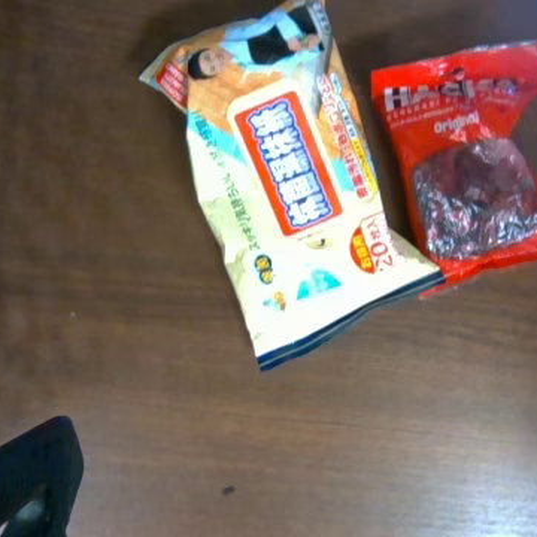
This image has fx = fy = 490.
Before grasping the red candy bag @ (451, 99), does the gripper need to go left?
No.
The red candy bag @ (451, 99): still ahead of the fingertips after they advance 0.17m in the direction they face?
Yes.
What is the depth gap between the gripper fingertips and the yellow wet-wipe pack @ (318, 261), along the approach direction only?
21.9cm.
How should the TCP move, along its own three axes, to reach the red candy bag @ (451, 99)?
8.7cm to the right / 3.2cm up / 27.0cm forward.
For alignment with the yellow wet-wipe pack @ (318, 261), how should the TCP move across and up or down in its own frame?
0.2cm to the left / 6.4cm down.
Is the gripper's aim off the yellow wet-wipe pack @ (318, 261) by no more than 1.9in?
No.
